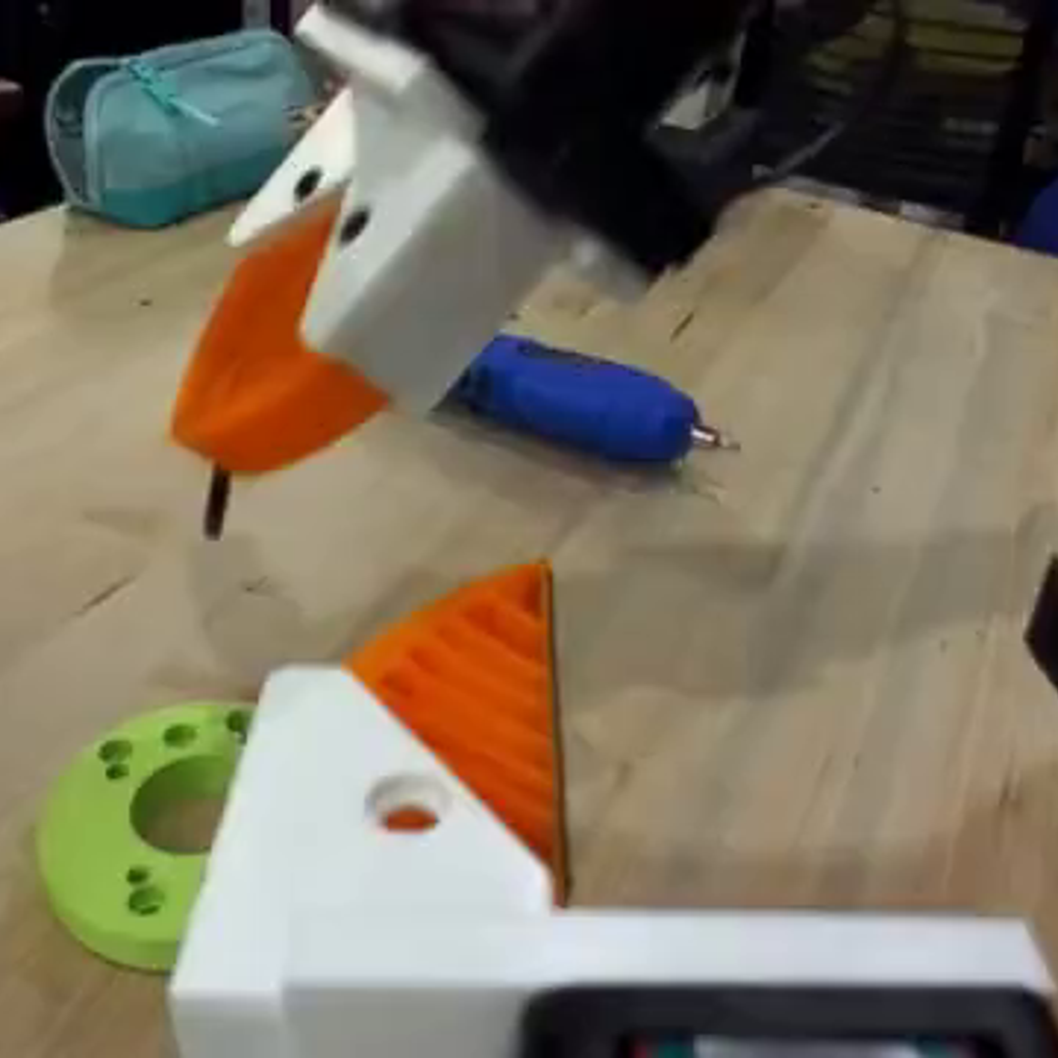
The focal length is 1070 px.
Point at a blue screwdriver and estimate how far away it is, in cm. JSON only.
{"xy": [568, 398], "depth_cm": 52.0}
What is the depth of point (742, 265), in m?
0.769
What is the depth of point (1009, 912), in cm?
33.5
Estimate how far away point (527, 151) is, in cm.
20.9
